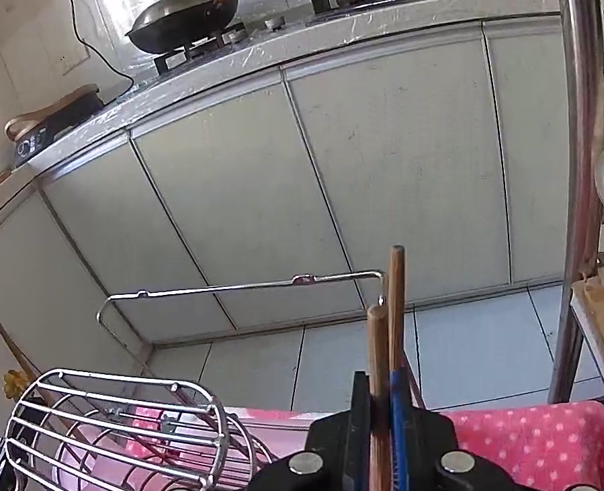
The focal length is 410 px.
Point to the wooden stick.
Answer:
[377, 424]

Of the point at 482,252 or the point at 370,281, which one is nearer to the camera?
the point at 482,252

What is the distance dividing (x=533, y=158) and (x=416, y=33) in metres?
0.37

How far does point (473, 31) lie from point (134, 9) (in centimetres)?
118.0

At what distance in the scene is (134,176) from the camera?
963 mm

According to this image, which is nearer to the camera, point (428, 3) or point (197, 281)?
point (428, 3)

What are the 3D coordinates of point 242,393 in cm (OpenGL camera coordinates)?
(-17.6, -40.9, -110.4)

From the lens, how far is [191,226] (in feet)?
3.37

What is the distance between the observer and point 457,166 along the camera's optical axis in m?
0.83

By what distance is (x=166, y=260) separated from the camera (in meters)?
1.11

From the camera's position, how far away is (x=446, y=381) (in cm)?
91.5

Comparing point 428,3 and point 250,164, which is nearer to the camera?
point 428,3

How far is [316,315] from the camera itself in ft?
3.82

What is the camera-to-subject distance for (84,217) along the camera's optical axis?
106.7 cm

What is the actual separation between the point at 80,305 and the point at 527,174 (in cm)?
124.8

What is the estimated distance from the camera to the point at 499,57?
67.3cm

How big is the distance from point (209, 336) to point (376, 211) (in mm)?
698

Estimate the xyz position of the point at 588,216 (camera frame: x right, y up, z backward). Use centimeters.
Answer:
(28.2, 3.4, -34.0)
